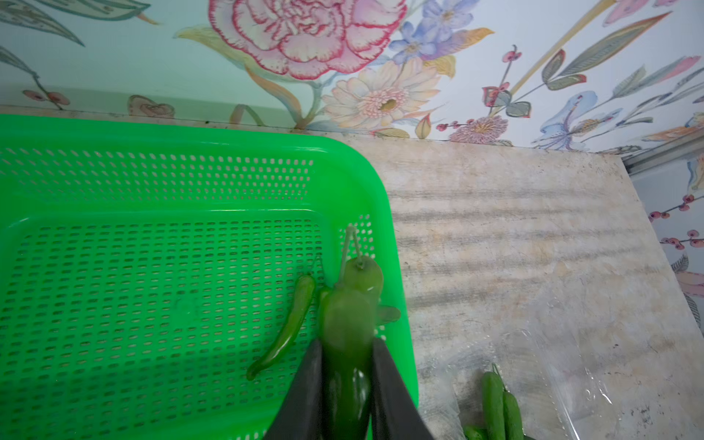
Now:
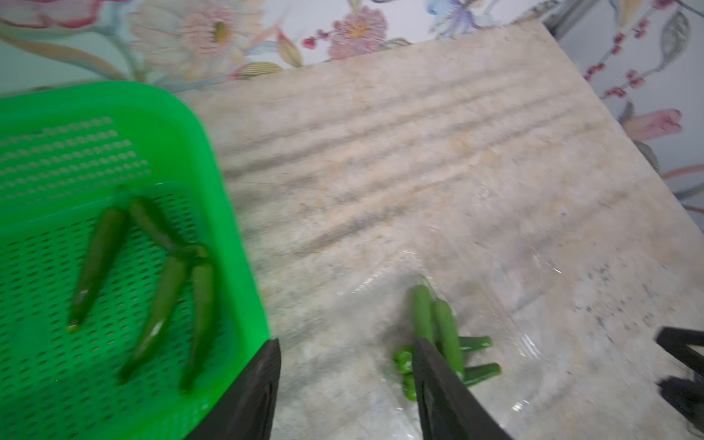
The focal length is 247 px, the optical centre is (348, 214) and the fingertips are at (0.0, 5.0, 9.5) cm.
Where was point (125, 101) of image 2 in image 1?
[333, 155]
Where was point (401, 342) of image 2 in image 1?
[466, 419]
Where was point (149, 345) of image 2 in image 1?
[278, 354]
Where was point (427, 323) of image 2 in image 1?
[500, 410]
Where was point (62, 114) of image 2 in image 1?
[288, 152]
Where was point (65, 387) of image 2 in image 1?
[203, 365]
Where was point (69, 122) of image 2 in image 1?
[288, 158]
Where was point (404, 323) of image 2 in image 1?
[471, 402]
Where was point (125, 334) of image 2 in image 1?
[256, 334]
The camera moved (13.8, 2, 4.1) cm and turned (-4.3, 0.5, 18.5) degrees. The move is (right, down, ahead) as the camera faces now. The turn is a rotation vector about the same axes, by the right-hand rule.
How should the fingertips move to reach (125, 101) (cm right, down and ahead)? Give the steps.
Match in image 1: (333, 155)
Lens distortion: small
Without the rotation = (333, 155) rotated by (4.3, -0.5, -18.5) degrees = (309, 144)
Shift in x = 309 - 125 = 184 px
Pixels from centre = 309 - 348 = -39 px
Depth = (focal length × move right - pixels from centre × move ahead) / shift = (247 × 13.8 - (-39) × 4.1) / 184 = (3408.6 - (-159.9)) / 184 = 3568.5 / 184 = 19.4 cm
Right of the camera ≈ -17.6 cm
Down from the camera ≈ -8.4 cm
Offset = (right, down, depth) - fingertips = (-17.6, -8.4, 19.4) - (0.0, 5.0, 9.5) = (-17.6, -13.4, 9.9) cm
Would closing now pinch that exact spot? no
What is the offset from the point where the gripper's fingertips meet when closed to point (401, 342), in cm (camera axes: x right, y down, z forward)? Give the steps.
Match in image 1: (466, 419)
Lens distortion: small
Without the rotation = (466, 419) rotated by (4.3, -0.5, -18.5) degrees = (510, 345)
Shift in x = 510 - 401 = 109 px
Pixels from centre = 510 - 348 = 162 px
Depth = (focal length × move right - pixels from centre × move ahead) / shift = (247 × 13.8 - 162 × 4.1) / 109 = (3408.6 - 664.2) / 109 = 2744.4 / 109 = 25.2 cm
Right of the camera ≈ 5.4 cm
Down from the camera ≈ 12.3 cm
Offset = (right, down, depth) - fingertips = (5.4, 12.3, 25.2) - (0.0, 5.0, 9.5) = (5.4, 7.3, 15.7) cm
Would closing now pinch that exact spot? no
